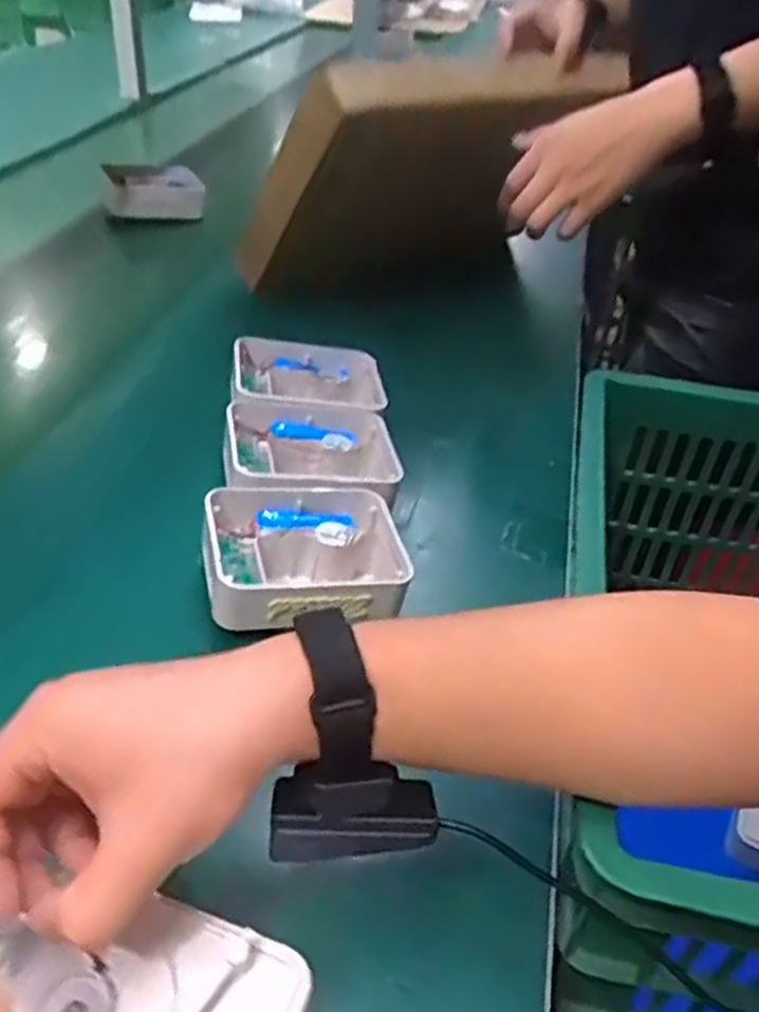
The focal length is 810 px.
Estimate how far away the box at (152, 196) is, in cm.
110.0
